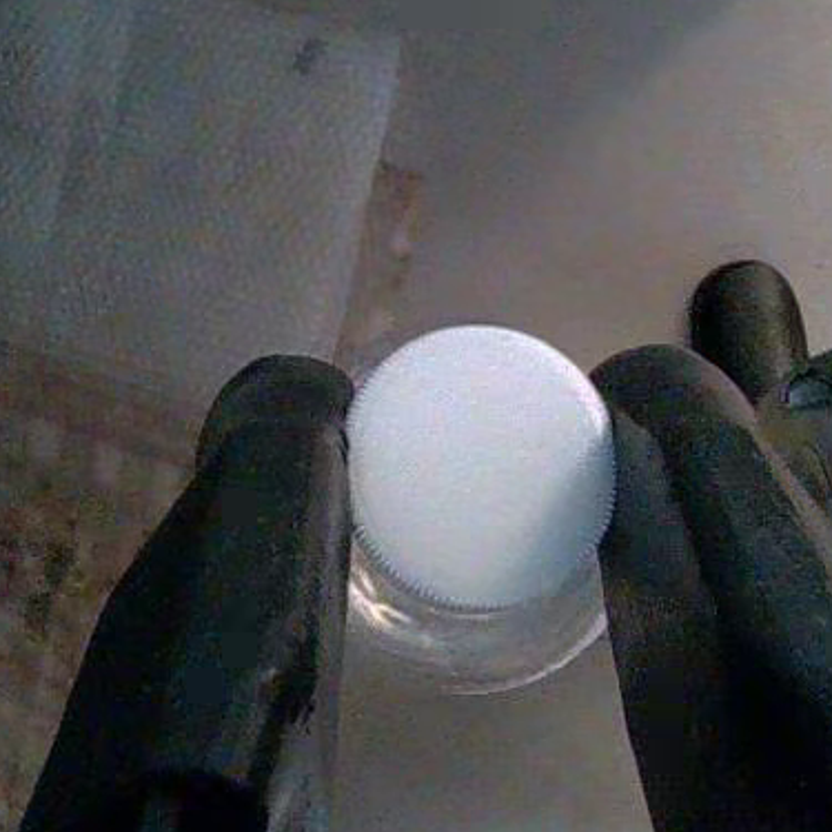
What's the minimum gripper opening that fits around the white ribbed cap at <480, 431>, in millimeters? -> 25 millimeters
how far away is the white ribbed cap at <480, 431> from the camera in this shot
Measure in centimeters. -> 8.6 centimeters
